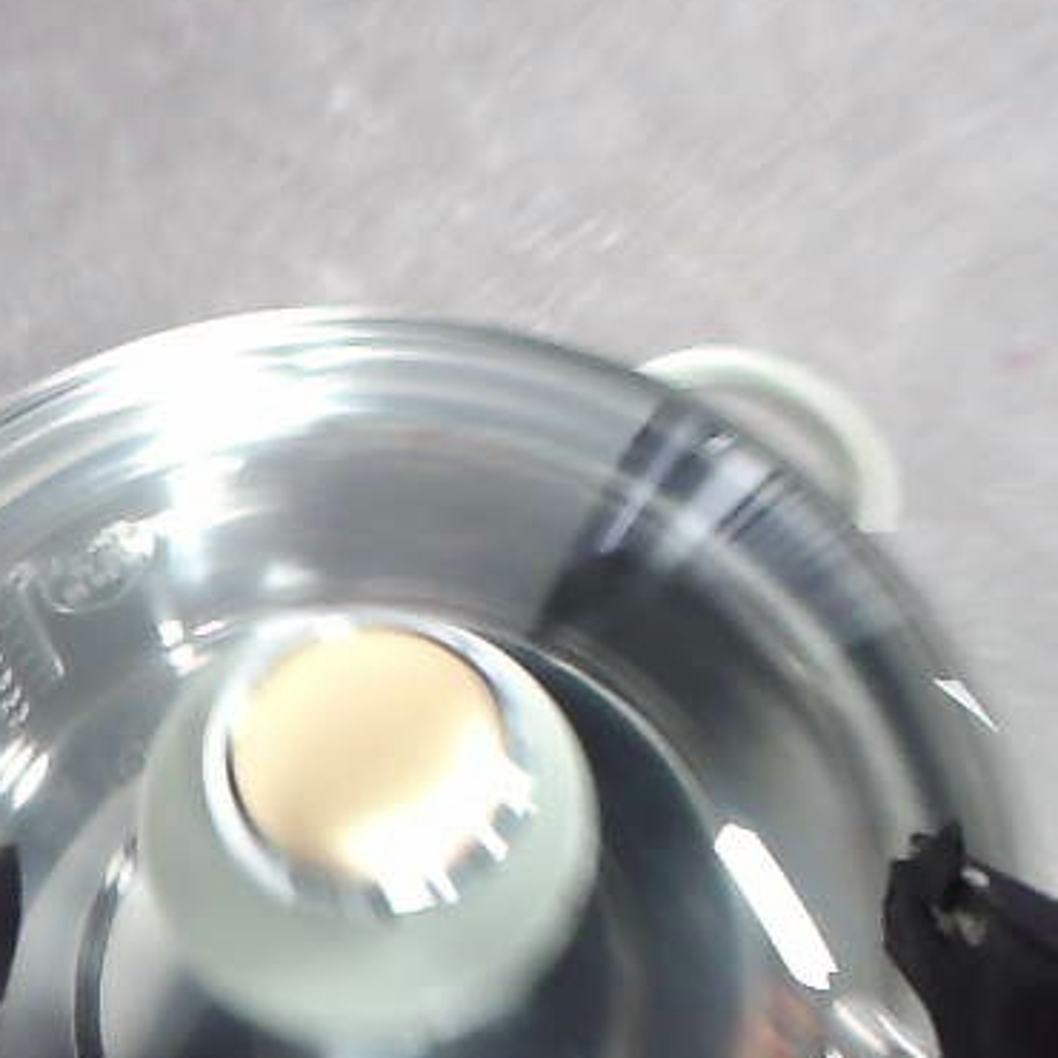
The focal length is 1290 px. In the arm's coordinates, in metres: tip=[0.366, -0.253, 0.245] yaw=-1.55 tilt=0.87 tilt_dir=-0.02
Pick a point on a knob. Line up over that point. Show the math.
Knob: at (367, 836)
Going straight down, the gripper lands at: (443, 1039)
Gap right in the picture ≈ -0.012 m
Gap up in the picture ≈ 0.022 m
Picture right, in the arm's axes = (cos(yaw), sin(yaw)) = (cos(-1.55), sin(-1.55)) = (0.021, -1.000)
Picture up, in the arm's axes = (-sin(yaw), cos(yaw)) = (1.000, 0.021)
Move = gap right × picture right + gap up × picture up = -0.012 × (0.021, -1.000) + 0.022 × (1.000, 0.021) = (0.022, 0.012) m
New position = tip + move = (0.366, -0.253) + (0.022, 0.012) = (0.388, -0.241) m
Length of the move = √(0.022² + 0.012²) = 0.025 m
Already lined up (within 0.02 m)? 0.025 ≥ 0.02, so no
